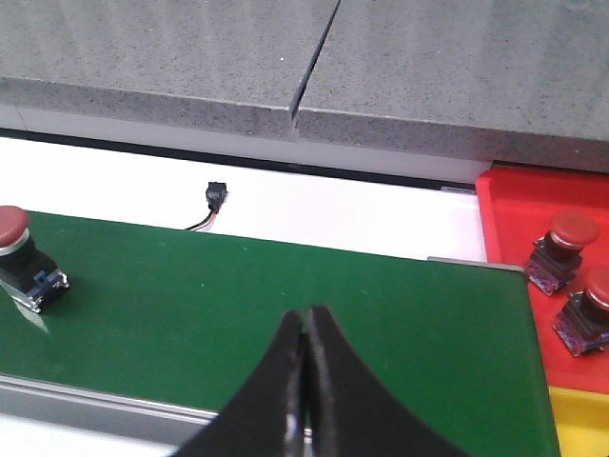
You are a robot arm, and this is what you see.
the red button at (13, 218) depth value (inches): 12.3
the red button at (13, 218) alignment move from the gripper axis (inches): 7.7 left, then 1.6 down
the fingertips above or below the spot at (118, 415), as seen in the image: above
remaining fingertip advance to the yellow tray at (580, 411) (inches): 6.9
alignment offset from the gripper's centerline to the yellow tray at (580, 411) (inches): 7.8 right, then 7.2 down
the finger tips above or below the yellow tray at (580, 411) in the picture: above
